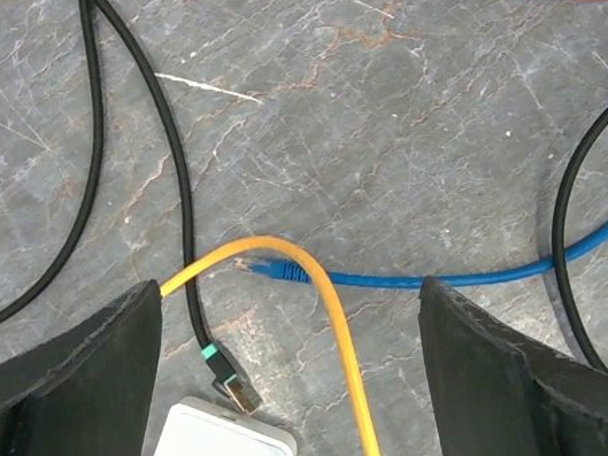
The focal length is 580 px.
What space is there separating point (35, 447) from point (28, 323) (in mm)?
287

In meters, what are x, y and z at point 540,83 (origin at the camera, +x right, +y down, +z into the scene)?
(0.131, -0.080, 0.322)

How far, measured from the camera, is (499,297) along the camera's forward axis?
31.5 centimetres

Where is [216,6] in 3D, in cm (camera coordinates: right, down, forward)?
(-5.1, -13.0, 33.9)

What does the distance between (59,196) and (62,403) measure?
279 millimetres

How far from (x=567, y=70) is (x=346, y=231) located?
15.1 centimetres

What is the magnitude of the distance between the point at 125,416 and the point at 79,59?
0.932ft

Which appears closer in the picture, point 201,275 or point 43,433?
point 43,433

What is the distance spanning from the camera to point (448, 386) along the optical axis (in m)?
0.120

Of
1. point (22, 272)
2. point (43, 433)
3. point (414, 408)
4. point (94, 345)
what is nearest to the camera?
point (43, 433)

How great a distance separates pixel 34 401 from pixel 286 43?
29.0cm

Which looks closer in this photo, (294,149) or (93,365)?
(93,365)

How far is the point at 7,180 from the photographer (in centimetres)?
34.0

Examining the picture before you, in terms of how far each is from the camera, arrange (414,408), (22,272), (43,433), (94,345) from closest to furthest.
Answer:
(43,433), (94,345), (414,408), (22,272)

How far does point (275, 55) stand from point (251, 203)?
0.087 m

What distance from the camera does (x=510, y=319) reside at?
1.029 ft

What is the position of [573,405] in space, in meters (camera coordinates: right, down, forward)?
(0.034, 0.022, 0.073)

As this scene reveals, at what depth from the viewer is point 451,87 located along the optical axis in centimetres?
32.5

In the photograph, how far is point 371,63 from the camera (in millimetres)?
330

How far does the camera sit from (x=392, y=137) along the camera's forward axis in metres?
0.325

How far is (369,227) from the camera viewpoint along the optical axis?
12.70 inches

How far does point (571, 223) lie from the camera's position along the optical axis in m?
0.315

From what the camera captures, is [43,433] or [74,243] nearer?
[43,433]
